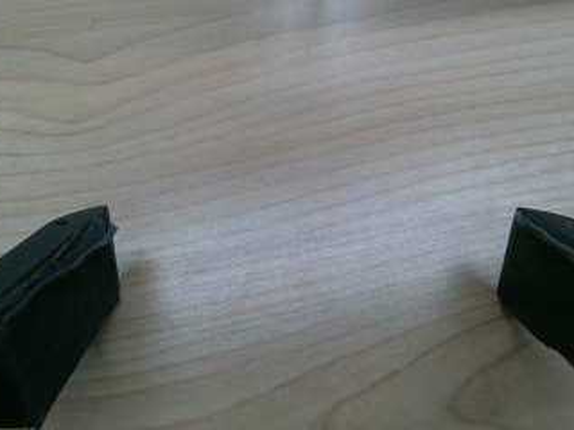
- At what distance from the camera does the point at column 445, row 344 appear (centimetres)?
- 12.0 centimetres.
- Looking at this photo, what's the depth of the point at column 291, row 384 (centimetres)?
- 11.3 centimetres.
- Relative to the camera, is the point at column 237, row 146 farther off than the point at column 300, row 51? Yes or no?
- No.
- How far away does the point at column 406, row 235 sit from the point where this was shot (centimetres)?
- 13.5 centimetres.
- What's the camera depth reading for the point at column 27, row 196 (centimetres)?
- 13.5 centimetres.
